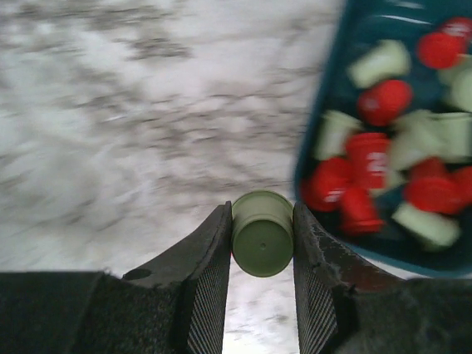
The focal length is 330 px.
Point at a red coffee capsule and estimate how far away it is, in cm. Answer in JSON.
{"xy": [383, 102], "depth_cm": 27.1}
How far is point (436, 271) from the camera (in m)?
0.230
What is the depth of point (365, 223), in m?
0.265
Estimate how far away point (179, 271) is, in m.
0.073
